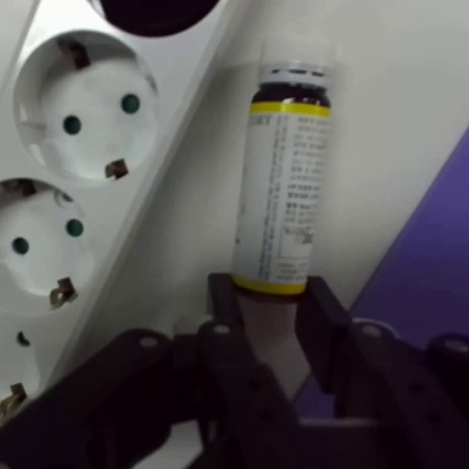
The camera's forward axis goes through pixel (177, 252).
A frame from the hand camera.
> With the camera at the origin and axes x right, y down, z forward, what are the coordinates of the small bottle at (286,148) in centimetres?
(3.3, -3.1, 15.1)
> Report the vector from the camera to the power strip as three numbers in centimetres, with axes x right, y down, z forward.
(-4.4, -1.0, 16.0)
